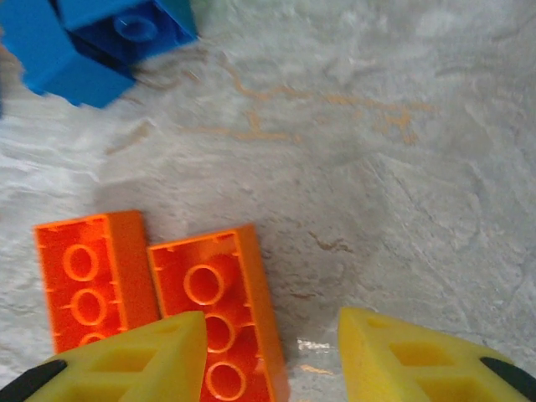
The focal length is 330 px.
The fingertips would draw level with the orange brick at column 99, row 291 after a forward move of two centimetres.
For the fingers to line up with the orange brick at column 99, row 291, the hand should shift six centimetres to the left.
